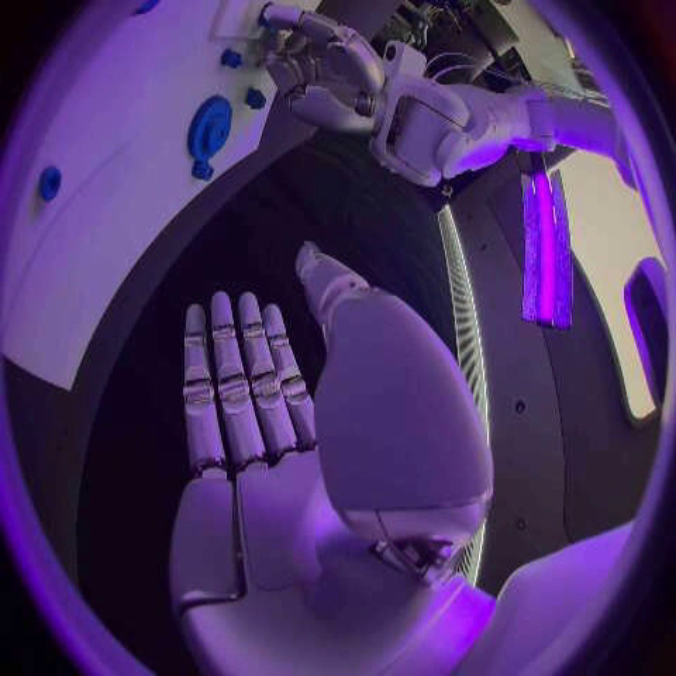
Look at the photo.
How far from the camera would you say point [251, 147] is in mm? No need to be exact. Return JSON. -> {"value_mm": 247}
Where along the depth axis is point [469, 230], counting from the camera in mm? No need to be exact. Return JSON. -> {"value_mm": 1842}
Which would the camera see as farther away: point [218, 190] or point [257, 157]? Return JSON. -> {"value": "point [257, 157]"}
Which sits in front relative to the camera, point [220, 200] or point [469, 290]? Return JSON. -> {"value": "point [220, 200]"}
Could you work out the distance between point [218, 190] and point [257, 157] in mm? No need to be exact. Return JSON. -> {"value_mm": 114}
